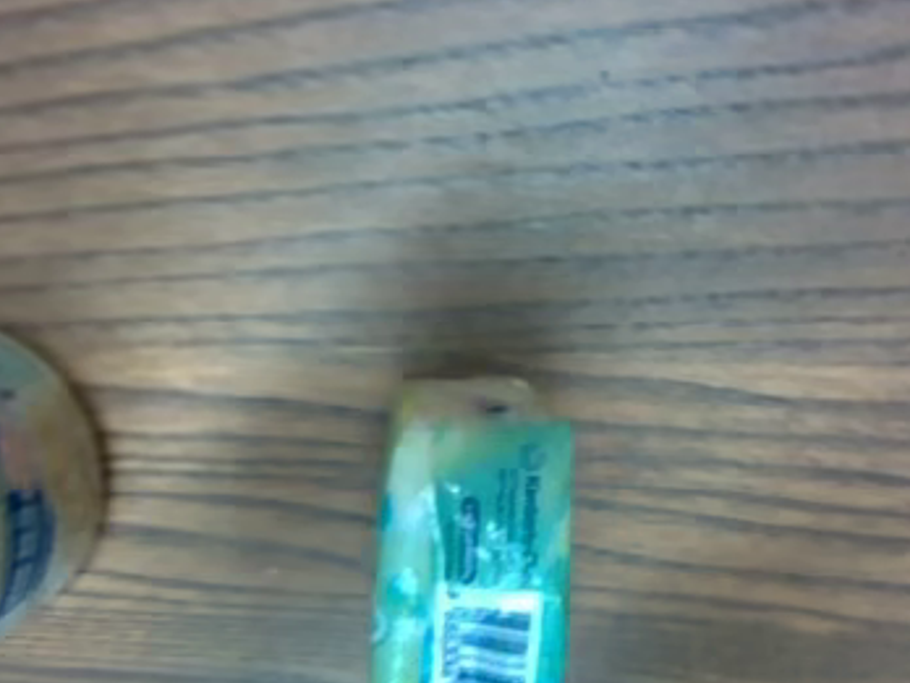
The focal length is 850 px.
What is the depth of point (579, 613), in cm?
17.8
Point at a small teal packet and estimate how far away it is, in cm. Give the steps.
Position in the image: (474, 506)
Opposite edges: (375, 621), (565, 634)
Apparent size = sqrt((565 - 375)^2 + (634 - 621)^2) = 190 px
True size ≈ 2.8 cm
Distance from the camera = focal length * true size / apparent size = 850 * 2.8 / 190 = 12.5 cm
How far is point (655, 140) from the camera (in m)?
0.16
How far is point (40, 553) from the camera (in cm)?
15.3
